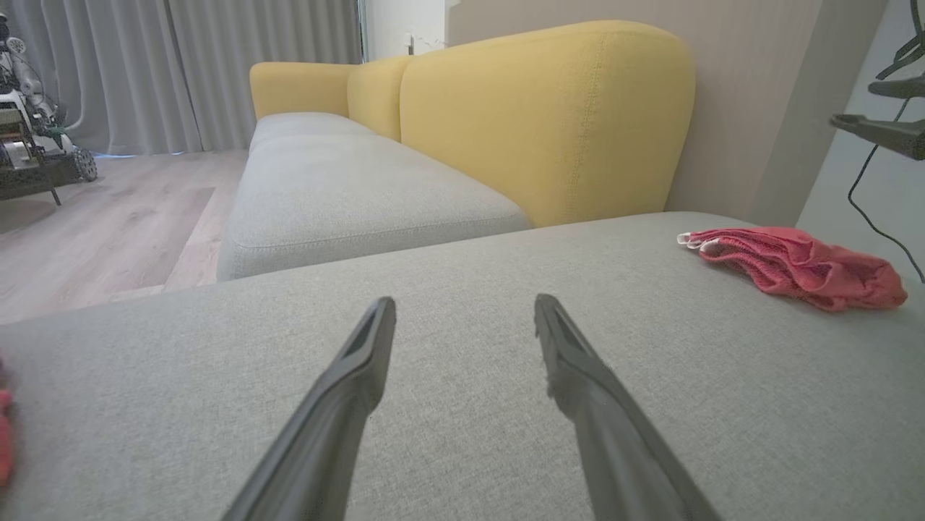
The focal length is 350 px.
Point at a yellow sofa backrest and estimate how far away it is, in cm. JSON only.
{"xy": [542, 116], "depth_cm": 70.2}
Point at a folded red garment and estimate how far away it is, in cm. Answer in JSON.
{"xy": [795, 265], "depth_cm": 31.8}
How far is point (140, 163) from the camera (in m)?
2.61
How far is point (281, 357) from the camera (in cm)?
24.1
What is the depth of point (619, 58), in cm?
60.0
